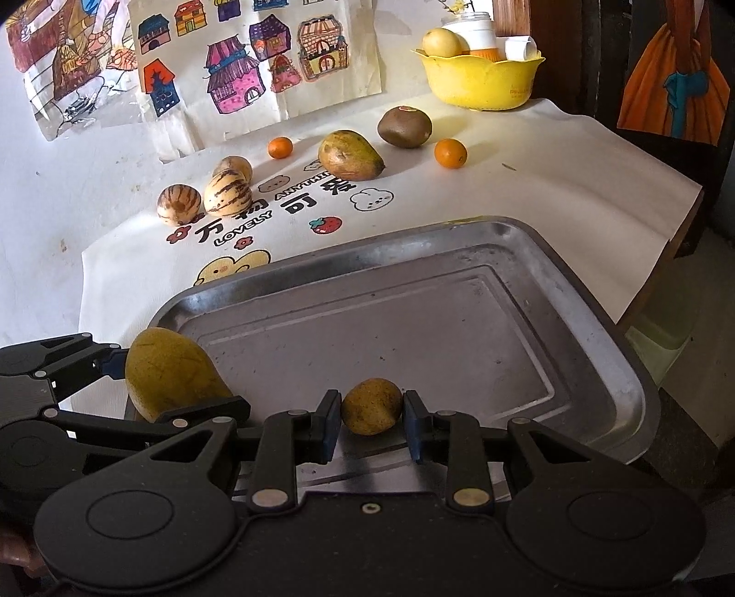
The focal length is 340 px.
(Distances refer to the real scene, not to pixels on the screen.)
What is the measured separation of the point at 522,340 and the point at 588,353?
0.042m

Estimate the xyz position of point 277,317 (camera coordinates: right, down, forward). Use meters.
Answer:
(-0.065, 0.001, 0.232)

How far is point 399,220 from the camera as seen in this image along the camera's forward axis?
0.943ft

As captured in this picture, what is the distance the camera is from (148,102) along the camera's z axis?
1.029 feet

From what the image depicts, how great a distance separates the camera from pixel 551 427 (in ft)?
0.492

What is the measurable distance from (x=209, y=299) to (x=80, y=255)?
1.144ft

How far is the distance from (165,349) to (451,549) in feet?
0.543

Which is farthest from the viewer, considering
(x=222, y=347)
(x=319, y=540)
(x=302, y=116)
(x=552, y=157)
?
(x=302, y=116)

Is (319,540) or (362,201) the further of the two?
(362,201)

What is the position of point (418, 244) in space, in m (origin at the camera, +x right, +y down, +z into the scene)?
(0.035, -0.053, 0.248)

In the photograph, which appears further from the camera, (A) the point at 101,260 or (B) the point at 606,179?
(A) the point at 101,260

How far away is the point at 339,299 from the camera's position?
9.21 inches

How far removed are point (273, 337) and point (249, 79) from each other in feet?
1.271

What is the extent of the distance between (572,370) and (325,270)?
178 millimetres

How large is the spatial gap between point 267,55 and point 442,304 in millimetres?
422

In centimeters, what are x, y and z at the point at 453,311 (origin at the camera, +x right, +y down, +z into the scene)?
(5.1, -0.3, 21.3)

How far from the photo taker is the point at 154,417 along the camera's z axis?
14.4 centimetres

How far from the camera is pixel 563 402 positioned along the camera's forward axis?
157 millimetres

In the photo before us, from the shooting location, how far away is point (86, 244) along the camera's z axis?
37.3 cm

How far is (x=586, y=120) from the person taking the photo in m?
0.408

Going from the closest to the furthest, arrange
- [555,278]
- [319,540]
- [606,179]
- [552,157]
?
[319,540] → [555,278] → [606,179] → [552,157]

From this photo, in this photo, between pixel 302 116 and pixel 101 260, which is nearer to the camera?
pixel 101 260

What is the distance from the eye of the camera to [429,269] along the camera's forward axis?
239 millimetres
